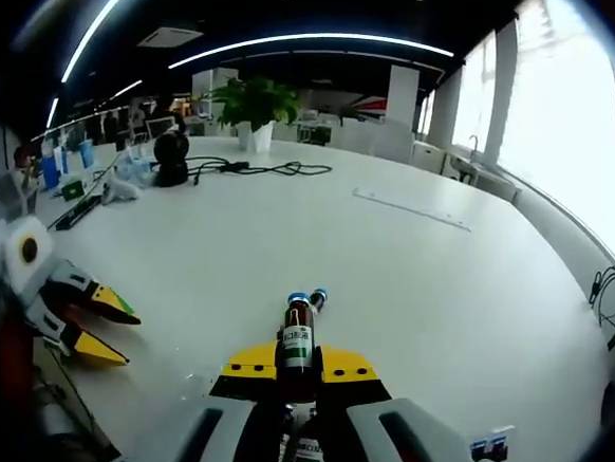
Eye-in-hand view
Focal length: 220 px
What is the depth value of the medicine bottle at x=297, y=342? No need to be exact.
Approximately 100 millimetres.

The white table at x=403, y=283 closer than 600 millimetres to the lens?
Yes.

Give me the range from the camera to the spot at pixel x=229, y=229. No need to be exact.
Approximately 331 millimetres.

